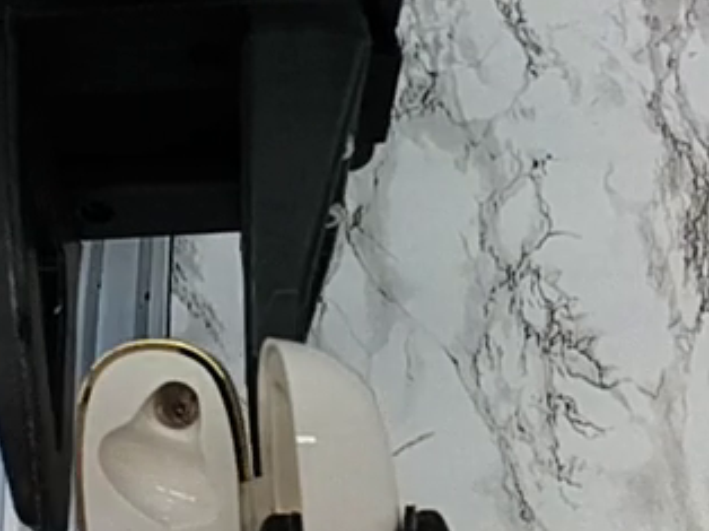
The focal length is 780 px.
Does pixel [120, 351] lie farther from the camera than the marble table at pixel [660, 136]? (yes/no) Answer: no
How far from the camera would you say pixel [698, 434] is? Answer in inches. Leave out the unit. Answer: 15.1
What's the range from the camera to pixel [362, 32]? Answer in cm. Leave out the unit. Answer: 12.1
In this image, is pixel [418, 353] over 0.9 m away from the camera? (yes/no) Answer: no
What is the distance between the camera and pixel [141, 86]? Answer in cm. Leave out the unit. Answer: 13.3
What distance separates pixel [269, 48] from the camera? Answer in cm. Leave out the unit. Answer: 11.8
